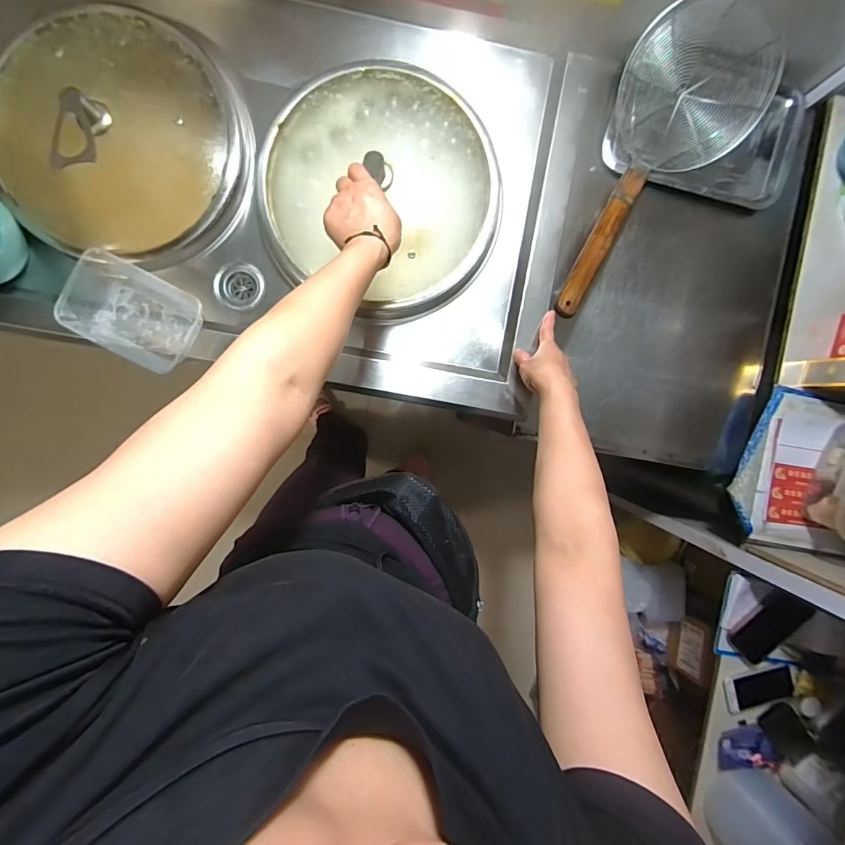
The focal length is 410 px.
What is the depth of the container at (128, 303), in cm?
55.5
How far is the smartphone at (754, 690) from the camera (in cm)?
71.5
